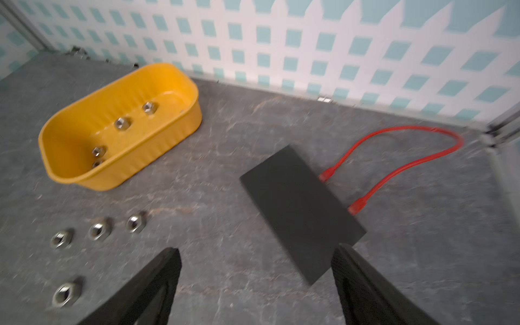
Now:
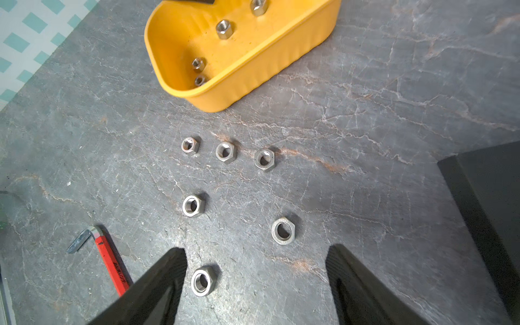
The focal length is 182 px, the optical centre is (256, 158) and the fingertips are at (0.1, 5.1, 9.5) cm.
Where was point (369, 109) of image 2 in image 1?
[203, 164]
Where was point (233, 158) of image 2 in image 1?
[106, 233]
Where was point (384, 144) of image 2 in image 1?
[214, 183]
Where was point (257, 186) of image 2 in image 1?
[131, 247]
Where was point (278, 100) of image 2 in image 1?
[143, 175]
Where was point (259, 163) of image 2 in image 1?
[131, 228]
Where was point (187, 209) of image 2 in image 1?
[58, 300]
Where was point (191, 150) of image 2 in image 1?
[62, 243]
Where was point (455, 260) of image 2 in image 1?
[258, 235]
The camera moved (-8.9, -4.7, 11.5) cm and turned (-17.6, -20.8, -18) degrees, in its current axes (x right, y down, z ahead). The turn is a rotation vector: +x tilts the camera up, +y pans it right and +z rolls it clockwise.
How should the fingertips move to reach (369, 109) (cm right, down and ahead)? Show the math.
Match in image 1: (203, 164)
Lens distortion: small
With the camera's turn undone = (203, 164) rotated by (17.6, 20.8, 18) degrees = (279, 101)
Disparity in x = 279 − 369 = -90 px
Pixels from centre = 279 − 256 = 23 px
Depth = (focal length × move right − pixels from centre × move ahead) ÷ disparity = (182 × (-8.9) − 23 × 11.5) ÷ (-90) = (-1619.8 − 264.5) ÷ (-90) = -1884.3 ÷ (-90) = 20.9 cm
Right of the camera ≈ 13.1 cm
Down from the camera ≈ -5.2 cm
Offset = (right, down, depth) − fingertips = (13.1, -5.2, 20.9) − (0.1, 5.1, 9.5) = (13.0, -10.3, 11.4) cm
Would closing now pinch that exact spot? no
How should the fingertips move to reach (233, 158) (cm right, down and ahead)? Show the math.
Match in image 1: (106, 233)
Lens distortion: small
With the camera's turn undone = (106, 233) rotated by (17.6, 20.8, 18) degrees = (193, 136)
Disparity in x = 193 − 233 = -40 px
Pixels from centre = 193 − 256 = -63 px
Depth = (focal length × move right − pixels from centre × move ahead) ÷ disparity = (182 × (-8.9) − (-63) × 11.5) ÷ (-40) = (-1619.8 − (-724.5)) ÷ (-40) = -895.3 ÷ (-40) = 22.4 cm
Right of the camera = (x − centre x) × depth ÷ focal length = (233 − 256) × 22.4 ÷ 182 = -2.8 cm
Down from the camera = (y − centre y) × depth ÷ focal length = (158 − 158) × 22.4 ÷ 182 = 0.0 cm
Offset = (right, down, depth) − fingertips = (-2.8, 0.0, 22.4) − (0.1, 5.1, 9.5) = (-2.9, -5.1, 12.9) cm
Would closing now pinch that exact spot? no
